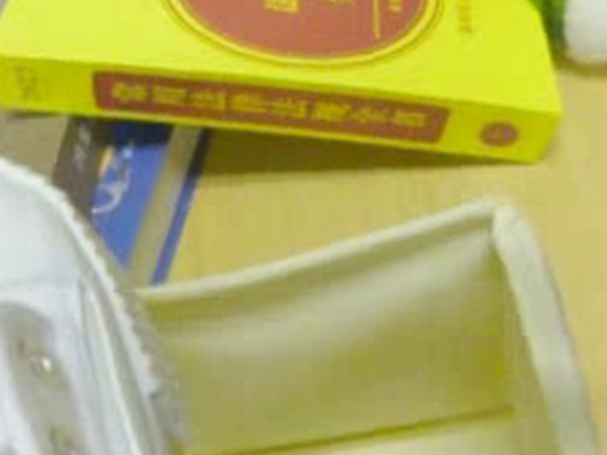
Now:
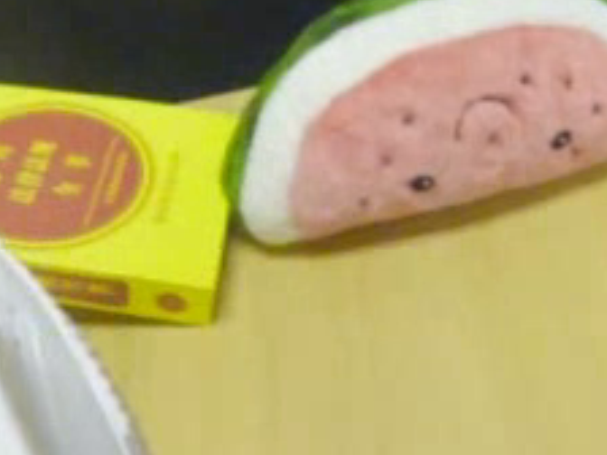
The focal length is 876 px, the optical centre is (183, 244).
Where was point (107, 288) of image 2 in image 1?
[419, 116]
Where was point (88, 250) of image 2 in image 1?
[389, 68]
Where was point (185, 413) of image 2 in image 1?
[557, 279]
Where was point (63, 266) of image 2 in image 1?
[362, 88]
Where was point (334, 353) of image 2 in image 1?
out of view
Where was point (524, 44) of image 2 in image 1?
out of view
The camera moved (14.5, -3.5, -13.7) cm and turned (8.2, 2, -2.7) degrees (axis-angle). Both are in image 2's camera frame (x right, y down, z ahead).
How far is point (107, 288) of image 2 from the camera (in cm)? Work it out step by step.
Same point in image 1: (419, 116)
Lens distortion: too large to triangulate
Estimated depth: about 52.5 cm
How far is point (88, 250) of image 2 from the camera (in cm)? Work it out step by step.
Same point in image 1: (389, 68)
Lens distortion: too large to triangulate
Estimated depth: about 52.7 cm
